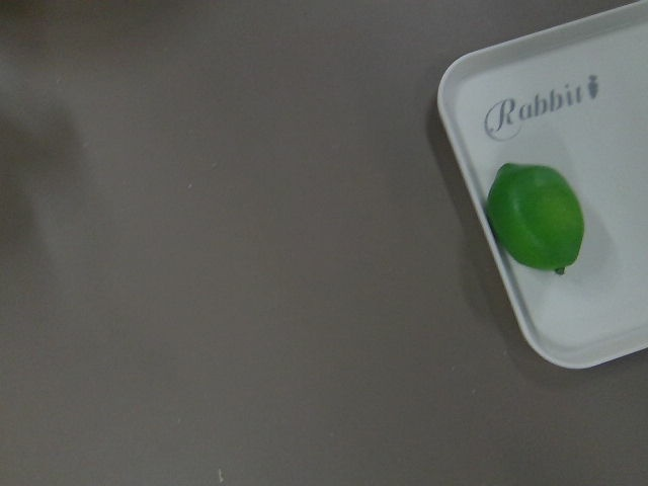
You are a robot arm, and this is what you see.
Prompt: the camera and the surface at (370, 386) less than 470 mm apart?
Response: Yes.

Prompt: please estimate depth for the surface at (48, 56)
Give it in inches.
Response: Around 13.0 in.

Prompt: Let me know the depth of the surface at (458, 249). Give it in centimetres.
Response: Around 31.6 cm.

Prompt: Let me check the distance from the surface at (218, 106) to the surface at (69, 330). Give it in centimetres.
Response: Around 18.1 cm.

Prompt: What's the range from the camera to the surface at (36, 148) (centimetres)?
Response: Around 32.4 cm.

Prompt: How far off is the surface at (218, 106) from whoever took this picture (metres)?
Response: Around 0.327 m.

